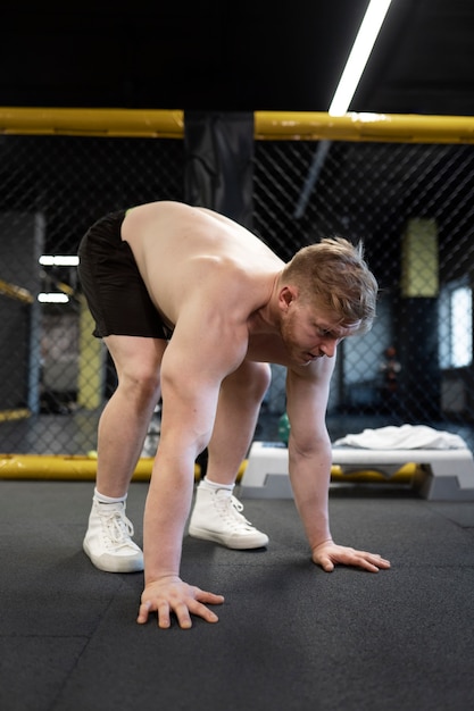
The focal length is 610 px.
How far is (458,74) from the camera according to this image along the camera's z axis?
4070mm

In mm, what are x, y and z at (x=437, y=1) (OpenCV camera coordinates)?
(1158, -2050, 3520)

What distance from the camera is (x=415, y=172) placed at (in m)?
5.90

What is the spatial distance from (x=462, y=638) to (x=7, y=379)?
19.8 ft

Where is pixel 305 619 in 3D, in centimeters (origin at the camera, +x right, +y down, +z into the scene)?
(11, 44, 101)

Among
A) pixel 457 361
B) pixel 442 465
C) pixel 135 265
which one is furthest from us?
pixel 457 361

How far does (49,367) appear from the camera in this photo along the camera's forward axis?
9758 millimetres

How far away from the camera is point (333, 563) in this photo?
1.32m

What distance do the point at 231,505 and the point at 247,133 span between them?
1.55 meters

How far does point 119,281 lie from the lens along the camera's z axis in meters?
1.38

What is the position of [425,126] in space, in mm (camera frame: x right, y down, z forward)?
(778, -944, 2506)

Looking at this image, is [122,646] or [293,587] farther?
[293,587]

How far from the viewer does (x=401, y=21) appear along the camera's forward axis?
381cm

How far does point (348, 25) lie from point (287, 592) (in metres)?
3.79

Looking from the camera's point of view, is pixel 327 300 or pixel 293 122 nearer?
pixel 327 300

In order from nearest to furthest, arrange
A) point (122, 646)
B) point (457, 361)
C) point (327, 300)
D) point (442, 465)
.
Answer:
1. point (122, 646)
2. point (327, 300)
3. point (442, 465)
4. point (457, 361)

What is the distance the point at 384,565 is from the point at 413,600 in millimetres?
199

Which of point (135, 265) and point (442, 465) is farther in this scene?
point (442, 465)

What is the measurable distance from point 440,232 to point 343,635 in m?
6.71

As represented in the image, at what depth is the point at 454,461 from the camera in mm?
2184

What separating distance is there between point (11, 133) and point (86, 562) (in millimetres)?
1905

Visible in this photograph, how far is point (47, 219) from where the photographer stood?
739 centimetres

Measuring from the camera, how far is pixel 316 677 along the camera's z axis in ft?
2.60
